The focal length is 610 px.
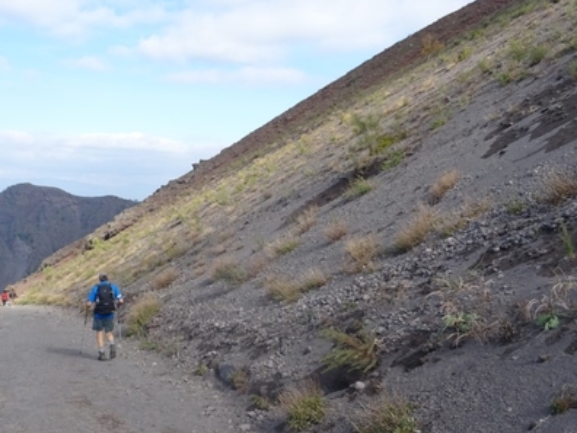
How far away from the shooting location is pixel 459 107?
18911 millimetres

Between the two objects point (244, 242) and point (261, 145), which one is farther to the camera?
point (261, 145)

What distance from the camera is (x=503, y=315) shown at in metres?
6.85

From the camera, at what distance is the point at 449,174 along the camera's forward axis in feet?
40.9

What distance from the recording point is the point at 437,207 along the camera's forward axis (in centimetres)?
1162

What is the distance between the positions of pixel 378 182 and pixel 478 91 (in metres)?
6.01

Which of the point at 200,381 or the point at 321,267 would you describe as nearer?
the point at 200,381

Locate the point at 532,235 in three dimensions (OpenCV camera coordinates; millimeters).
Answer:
(3226, 262, 8411)

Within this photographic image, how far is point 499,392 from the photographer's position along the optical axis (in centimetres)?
580

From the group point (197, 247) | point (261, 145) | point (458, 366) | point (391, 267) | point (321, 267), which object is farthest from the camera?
point (261, 145)

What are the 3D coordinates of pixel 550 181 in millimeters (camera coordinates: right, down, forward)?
(3811, -499, 9337)

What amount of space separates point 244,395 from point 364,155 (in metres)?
12.2

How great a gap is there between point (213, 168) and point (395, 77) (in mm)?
15060

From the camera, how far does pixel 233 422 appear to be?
7927mm

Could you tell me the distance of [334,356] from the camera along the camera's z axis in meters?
7.78

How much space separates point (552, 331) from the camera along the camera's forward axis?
6188 millimetres

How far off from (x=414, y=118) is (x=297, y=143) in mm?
11794

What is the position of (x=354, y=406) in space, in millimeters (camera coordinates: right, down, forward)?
(743, 2135, 6875)

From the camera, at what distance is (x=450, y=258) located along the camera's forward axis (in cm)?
900

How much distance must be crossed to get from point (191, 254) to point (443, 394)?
48.3ft

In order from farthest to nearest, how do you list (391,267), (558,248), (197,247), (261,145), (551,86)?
(261,145) → (197,247) → (551,86) → (391,267) → (558,248)

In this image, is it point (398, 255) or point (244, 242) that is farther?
point (244, 242)

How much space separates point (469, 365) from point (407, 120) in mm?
15429
